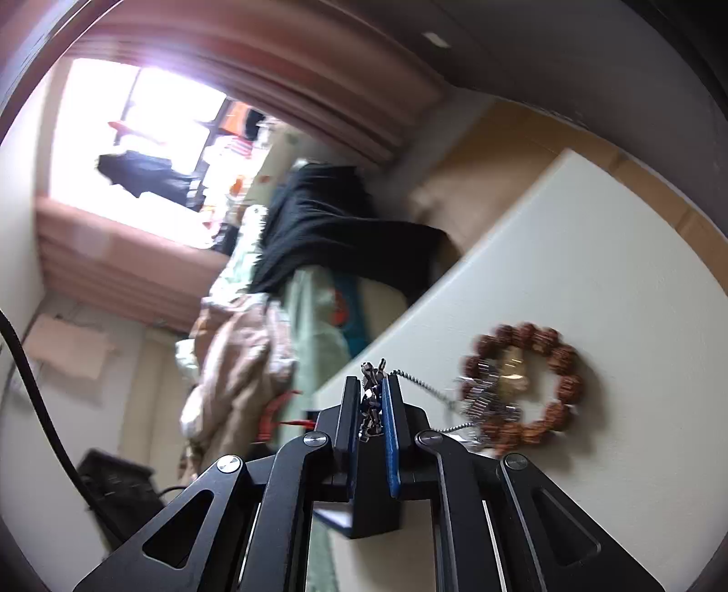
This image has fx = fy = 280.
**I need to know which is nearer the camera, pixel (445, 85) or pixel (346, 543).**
Pixel (346, 543) sits closer.

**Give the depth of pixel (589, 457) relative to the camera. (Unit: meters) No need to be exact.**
Pixel (589, 457) sits about 0.11 meters away.

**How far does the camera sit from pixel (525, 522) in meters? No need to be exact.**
Close to 0.04 meters.

